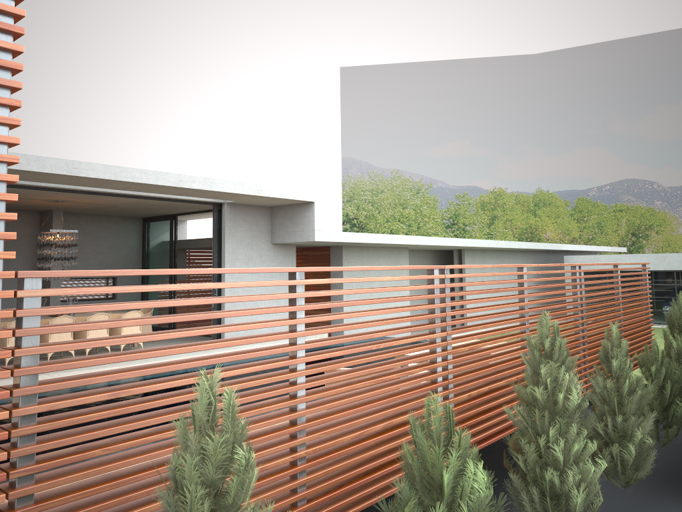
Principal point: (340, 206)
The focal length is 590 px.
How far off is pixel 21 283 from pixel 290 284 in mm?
1642

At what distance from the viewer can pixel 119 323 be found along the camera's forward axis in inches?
116

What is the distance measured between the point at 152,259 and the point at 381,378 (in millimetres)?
13666

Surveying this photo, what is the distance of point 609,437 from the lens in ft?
20.5

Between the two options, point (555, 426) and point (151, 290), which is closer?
point (151, 290)

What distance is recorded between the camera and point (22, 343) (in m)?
2.63

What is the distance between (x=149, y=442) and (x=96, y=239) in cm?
1442

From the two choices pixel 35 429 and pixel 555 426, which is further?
pixel 555 426

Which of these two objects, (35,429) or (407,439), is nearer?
(35,429)

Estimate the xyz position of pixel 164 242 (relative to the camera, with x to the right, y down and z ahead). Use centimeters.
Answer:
(-498, 101, 1658)

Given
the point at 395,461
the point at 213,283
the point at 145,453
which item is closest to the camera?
the point at 145,453

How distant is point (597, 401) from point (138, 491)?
508 centimetres

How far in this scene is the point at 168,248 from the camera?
16.4 meters

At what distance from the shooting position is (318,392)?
405 centimetres

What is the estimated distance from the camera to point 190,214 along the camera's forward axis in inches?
629

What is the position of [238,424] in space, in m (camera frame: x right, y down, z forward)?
(-0.43, 0.91, 2.45)

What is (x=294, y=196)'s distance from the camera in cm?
1329

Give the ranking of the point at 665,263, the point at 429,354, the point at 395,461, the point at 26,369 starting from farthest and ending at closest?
the point at 665,263
the point at 429,354
the point at 395,461
the point at 26,369

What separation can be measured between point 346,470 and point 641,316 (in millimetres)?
8117

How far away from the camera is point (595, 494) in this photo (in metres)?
4.84

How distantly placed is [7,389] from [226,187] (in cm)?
934

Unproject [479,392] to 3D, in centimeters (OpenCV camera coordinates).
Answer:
(133, 179, 566)

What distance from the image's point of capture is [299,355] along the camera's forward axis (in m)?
3.93
